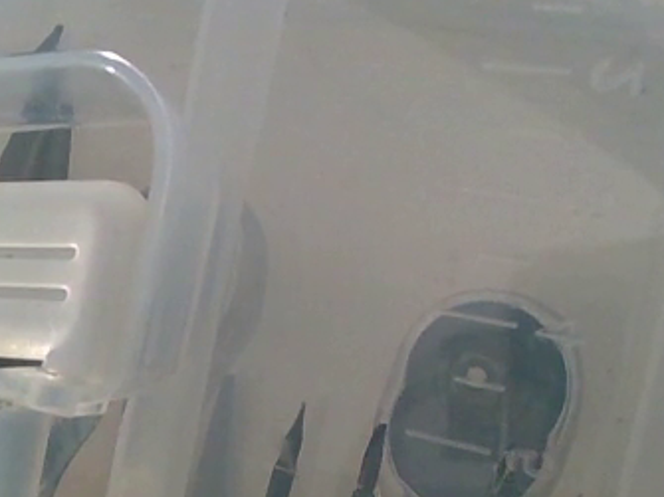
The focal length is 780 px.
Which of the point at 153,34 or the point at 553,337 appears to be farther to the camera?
the point at 153,34

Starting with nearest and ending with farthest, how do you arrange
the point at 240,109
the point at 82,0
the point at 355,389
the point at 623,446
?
the point at 623,446, the point at 355,389, the point at 240,109, the point at 82,0

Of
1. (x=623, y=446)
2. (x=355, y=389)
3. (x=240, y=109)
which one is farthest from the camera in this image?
(x=240, y=109)

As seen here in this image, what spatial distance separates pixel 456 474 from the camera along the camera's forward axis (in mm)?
169

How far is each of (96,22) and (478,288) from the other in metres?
0.130

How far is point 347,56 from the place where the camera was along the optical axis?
0.658 ft

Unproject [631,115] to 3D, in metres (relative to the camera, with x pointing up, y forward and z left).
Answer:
(0.029, 0.179, -0.066)

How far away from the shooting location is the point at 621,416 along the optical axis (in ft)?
0.538

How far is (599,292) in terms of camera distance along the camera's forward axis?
0.173 metres

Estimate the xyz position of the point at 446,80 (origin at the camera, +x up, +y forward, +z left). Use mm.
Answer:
(40, 192, -27)

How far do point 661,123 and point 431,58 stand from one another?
0.178 feet

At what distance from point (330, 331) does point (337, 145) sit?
4.6 cm

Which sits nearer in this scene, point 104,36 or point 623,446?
point 623,446

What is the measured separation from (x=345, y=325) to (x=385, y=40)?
71 millimetres

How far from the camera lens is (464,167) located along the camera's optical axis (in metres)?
0.188

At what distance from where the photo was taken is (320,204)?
195mm

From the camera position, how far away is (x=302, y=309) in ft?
0.628

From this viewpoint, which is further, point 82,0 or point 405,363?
point 82,0

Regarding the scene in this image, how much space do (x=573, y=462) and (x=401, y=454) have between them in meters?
0.037

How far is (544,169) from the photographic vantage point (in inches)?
7.19

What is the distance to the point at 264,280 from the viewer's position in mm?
196

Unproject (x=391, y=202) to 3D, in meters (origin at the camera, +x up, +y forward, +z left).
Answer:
(0.011, 0.191, -0.014)

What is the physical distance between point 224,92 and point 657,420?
5.12 inches
